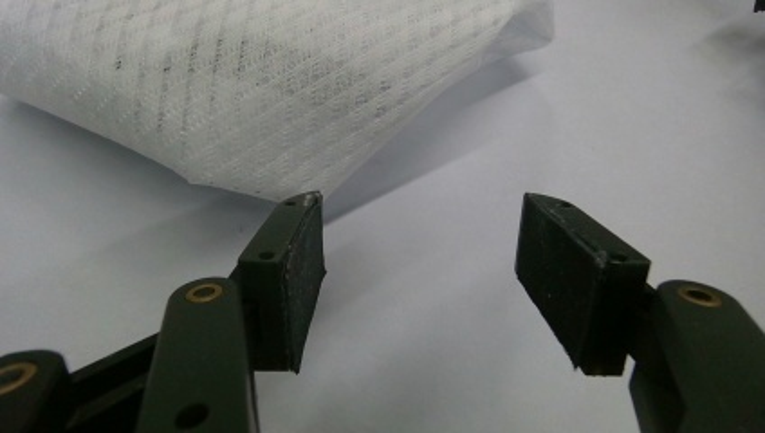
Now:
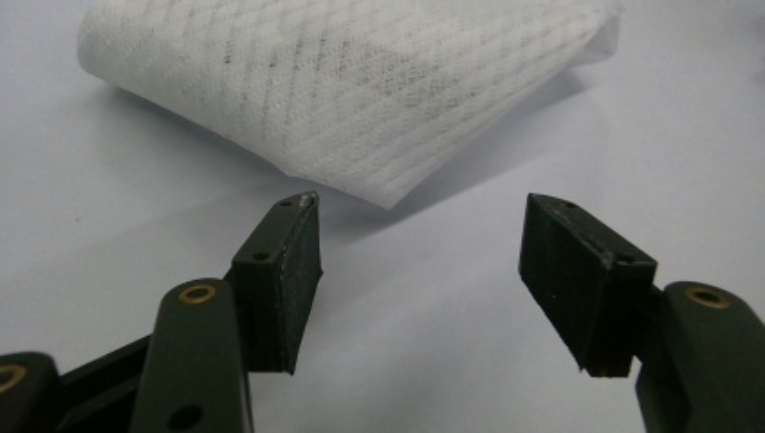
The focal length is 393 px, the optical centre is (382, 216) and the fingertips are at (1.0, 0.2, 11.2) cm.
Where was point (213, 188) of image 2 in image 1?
[126, 199]
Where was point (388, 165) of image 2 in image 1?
[300, 166]
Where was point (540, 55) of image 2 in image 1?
[451, 44]
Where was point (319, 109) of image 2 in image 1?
[218, 113]
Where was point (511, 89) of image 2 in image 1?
[425, 81]
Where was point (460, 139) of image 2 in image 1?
[377, 135]
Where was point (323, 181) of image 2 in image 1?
[231, 187]
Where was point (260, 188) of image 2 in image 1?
[176, 199]
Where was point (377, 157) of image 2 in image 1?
[287, 159]
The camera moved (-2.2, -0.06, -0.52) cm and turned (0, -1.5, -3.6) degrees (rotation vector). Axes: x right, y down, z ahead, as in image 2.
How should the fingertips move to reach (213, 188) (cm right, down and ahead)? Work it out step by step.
In image 1: (126, 199)
Lens distortion: small
Without the rotation = (126, 199) rotated by (0, 1.5, 3.6) degrees = (142, 184)
Parallax in x = 142 - 213 = -71 px
Pixels from centre = 142 - 382 = -240 px
Depth = (focal length * move right - pixels from centre * move ahead) / parallax = (393 * (-2.2) - (-240) * (-0.52)) / (-71) = (-864.6 - 124.8) / (-71) = -989.4 / (-71) = 13.9 cm
Right of the camera = (x - centre x) * depth / focal length = (213 - 382) * 13.9 / 393 = -6.0 cm
Down from the camera = (y - centre y) * depth / focal length = (188 - 216) * 13.9 / 393 = -1.0 cm
From the fingertips = (right, down, depth) - fingertips = (-6.0, -1.0, 13.9) - (1.0, 0.2, 11.2) = (-7.0, -1.2, 2.7) cm
Between the fingers? no
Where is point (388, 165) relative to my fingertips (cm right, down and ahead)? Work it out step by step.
In image 1: (300, 166)
Lens distortion: small
Without the rotation = (300, 166) rotated by (0, 1.5, 3.6) degrees = (314, 162)
Parallax in x = 314 - 388 = -74 px
Pixels from centre = 314 - 382 = -68 px
Depth = (focal length * move right - pixels from centre * move ahead) / parallax = (393 * (-2.2) - (-68) * (-0.52)) / (-74) = (-864.6 - 35.36) / (-74) = -899.96 / (-74) = 12.2 cm
Right of the camera = (x - centre x) * depth / focal length = (388 - 382) * 12.2 / 393 = 0.2 cm
Down from the camera = (y - centre y) * depth / focal length = (165 - 216) * 12.2 / 393 = -1.6 cm
From the fingertips = (right, down, depth) - fingertips = (0.2, -1.6, 12.2) - (1.0, 0.2, 11.2) = (-0.8, -1.8, 1.0) cm
Between the fingers? no
